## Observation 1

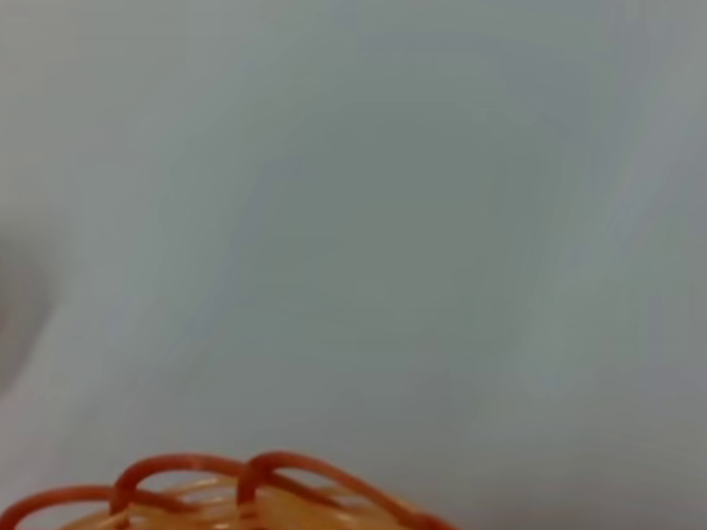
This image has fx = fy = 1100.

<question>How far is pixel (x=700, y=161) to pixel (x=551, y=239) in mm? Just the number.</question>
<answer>40</answer>
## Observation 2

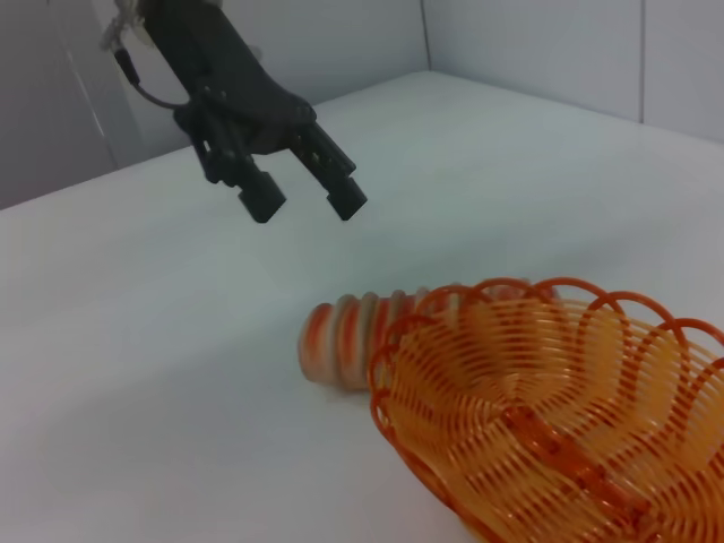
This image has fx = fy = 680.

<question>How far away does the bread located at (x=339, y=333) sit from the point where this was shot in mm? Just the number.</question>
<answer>355</answer>
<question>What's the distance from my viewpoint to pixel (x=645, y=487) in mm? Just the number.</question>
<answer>282</answer>
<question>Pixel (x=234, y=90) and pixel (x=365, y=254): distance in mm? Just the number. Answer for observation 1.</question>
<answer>75</answer>
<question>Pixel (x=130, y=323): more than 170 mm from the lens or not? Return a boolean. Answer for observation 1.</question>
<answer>True</answer>
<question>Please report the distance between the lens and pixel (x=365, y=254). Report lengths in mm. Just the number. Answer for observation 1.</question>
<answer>286</answer>
